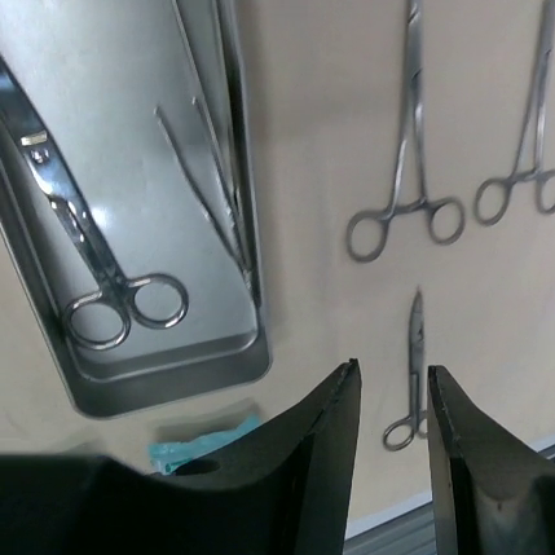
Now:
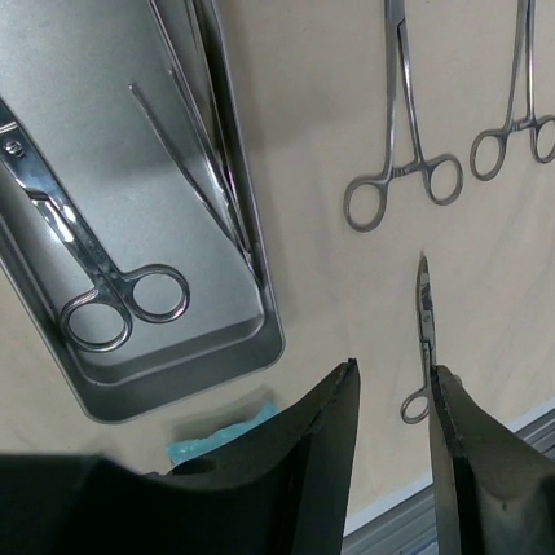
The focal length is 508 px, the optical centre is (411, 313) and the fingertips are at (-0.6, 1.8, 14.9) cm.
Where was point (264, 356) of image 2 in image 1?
[252, 371]
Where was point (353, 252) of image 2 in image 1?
[351, 281]
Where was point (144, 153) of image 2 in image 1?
[160, 172]
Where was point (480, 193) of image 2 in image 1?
[481, 236]
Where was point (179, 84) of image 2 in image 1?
[201, 114]
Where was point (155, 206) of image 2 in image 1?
[165, 220]
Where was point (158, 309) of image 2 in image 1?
[156, 316]
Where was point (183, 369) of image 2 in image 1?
[173, 374]
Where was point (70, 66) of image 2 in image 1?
[103, 90]
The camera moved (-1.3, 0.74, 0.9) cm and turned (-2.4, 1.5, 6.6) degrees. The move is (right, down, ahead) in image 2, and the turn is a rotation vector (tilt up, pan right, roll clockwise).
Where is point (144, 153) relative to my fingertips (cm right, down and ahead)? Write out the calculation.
Same point in image 1: (160, 172)
Lens distortion: small
With the camera's turn undone = (160, 172) rotated by (2.4, -1.5, -6.6) degrees = (124, 178)
Shift in y = 178 - 153 = 25 px
Pixels from centre = 178 - 313 = -135 px
Depth = (focal length × move down - pixels from centre × move ahead) / shift = (508 × 0.74 - (-135) × 0.9) / 25 = (375.92 - (-121.5)) / 25 = 497.42 / 25 = 19.9 cm
Right of the camera ≈ -10.6 cm
Down from the camera ≈ -6.4 cm
From the fingertips = (right, down, depth) - fingertips = (-10.6, -6.4, 19.9) - (-0.6, 1.8, 14.9) = (-10.0, -8.2, 5.0) cm
Between the fingers? no
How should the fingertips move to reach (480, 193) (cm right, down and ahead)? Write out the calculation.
Same point in image 1: (481, 236)
Lens distortion: small
With the camera's turn undone = (481, 236) rotated by (2.4, -1.5, -6.6) degrees = (457, 208)
Shift in x = 457 - 480 = -23 px
Pixels from centre = 457 - 411 = 46 px
Depth = (focal length × move right - pixels from centre × move ahead) / shift = (508 × (-1.3) - 46 × 0.9) / (-23) = (-660.4 - 41.4) / (-23) = -701.8 / (-23) = 30.5 cm
Right of the camera = (x - centre x) × depth / focal length = (480 - 411) × 30.5 / 508 = 4.1 cm
Down from the camera = (y - centre y) × depth / focal length = (193 - 313) × 30.5 / 508 = -7.2 cm
From the fingertips = (right, down, depth) - fingertips = (4.1, -7.2, 30.5) - (-0.6, 1.8, 14.9) = (4.7, -9.0, 15.6) cm
Between the fingers? no
